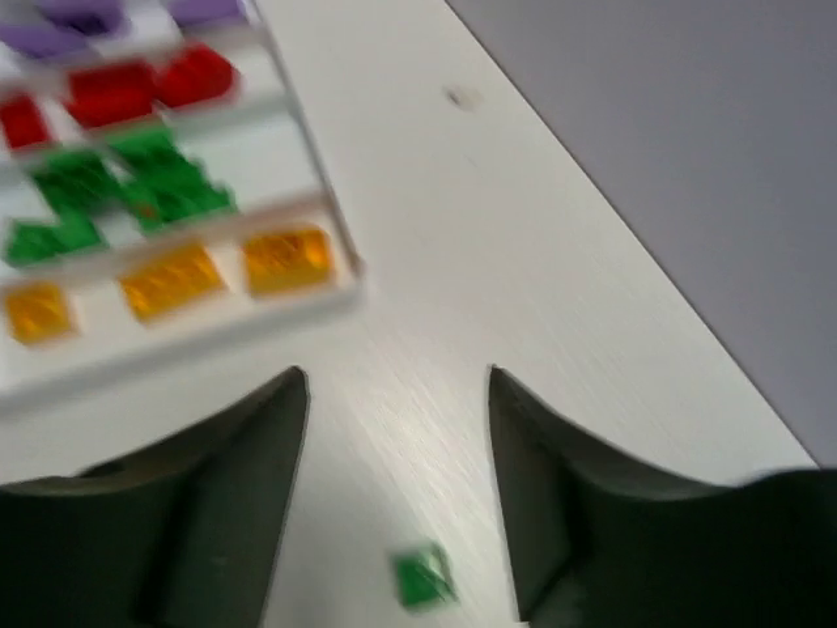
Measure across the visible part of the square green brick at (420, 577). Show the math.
Actual span ≈ 3.4 cm
Endpoints: (397, 583), (449, 570)
Apparent span = sqrt((449 - 397)^2 + (583 - 570)^2) = 54 px
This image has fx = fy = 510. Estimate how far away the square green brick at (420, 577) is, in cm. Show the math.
Distance from the camera = focal length * actual span / apparent span = 510 * 3.4 / 54 = 32.1 cm
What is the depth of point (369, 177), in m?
0.429
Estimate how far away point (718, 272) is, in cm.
37.4
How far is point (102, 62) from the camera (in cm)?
41.3
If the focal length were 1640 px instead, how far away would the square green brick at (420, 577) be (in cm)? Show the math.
Distance from the camera = focal length * actual span / apparent span = 1640 * 3.4 / 54 = 103.3 cm
